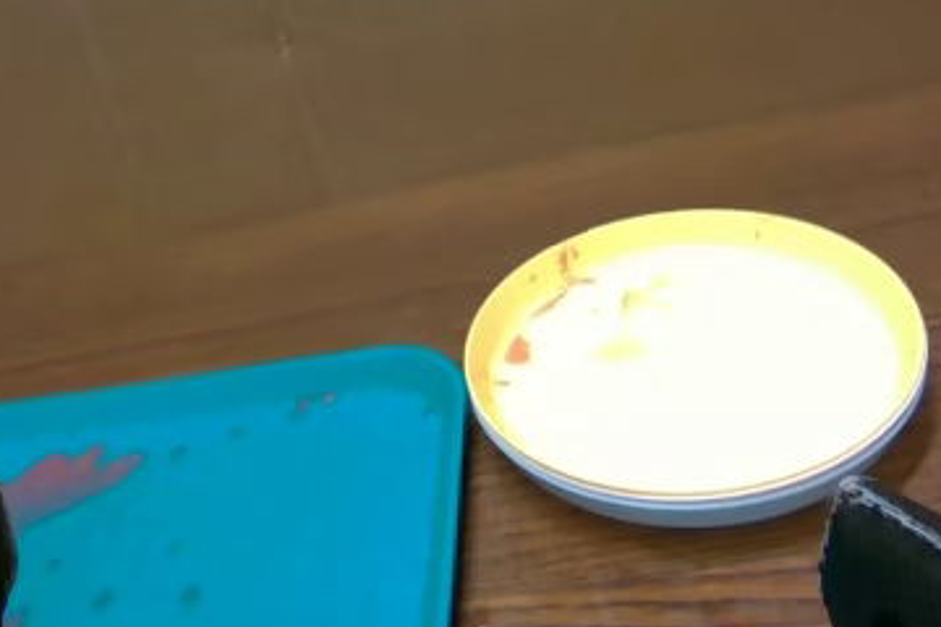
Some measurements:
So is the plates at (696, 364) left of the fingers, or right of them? right
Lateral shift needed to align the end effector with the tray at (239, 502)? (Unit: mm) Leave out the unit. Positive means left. 77
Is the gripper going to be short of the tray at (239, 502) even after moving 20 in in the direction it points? no
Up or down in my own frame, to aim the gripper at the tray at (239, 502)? down
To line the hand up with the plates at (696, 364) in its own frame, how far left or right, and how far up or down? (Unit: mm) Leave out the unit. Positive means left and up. -121, -142
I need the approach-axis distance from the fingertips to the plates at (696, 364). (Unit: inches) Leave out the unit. 9.3
